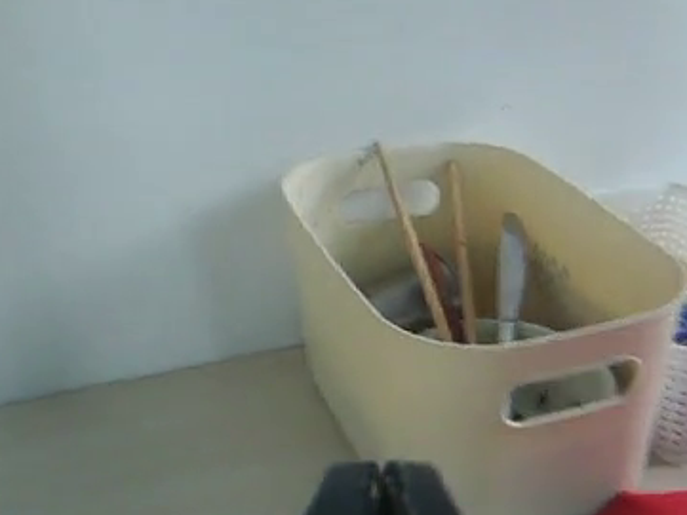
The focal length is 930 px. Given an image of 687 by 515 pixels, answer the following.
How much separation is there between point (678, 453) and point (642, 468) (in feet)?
0.177

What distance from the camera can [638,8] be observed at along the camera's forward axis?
0.673m

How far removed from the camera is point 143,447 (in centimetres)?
61.3

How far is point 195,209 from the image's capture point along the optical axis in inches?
25.10

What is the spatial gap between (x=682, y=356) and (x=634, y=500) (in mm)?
86

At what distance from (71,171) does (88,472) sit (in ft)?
0.621

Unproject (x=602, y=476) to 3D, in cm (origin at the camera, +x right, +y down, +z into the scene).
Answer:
(14.2, 12.0, 50.7)

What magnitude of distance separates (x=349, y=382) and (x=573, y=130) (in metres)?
0.285

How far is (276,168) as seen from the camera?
64.1cm

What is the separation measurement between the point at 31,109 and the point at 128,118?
0.185ft

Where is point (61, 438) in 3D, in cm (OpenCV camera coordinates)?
(-18.5, 11.9, 62.5)

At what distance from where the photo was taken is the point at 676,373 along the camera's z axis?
53.4cm

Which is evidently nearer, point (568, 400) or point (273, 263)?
point (568, 400)

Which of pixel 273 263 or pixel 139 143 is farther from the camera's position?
pixel 273 263

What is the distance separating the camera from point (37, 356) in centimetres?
65.2

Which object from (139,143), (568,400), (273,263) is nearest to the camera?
(568,400)

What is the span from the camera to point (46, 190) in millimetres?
601

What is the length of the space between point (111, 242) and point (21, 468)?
0.507 feet

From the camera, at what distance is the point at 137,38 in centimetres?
57.4

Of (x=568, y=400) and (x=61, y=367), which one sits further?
(x=61, y=367)

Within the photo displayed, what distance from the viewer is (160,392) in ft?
2.190

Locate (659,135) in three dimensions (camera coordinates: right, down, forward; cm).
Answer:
(24.9, -9.6, 73.5)

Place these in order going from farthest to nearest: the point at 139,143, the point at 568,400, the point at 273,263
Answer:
1. the point at 273,263
2. the point at 139,143
3. the point at 568,400
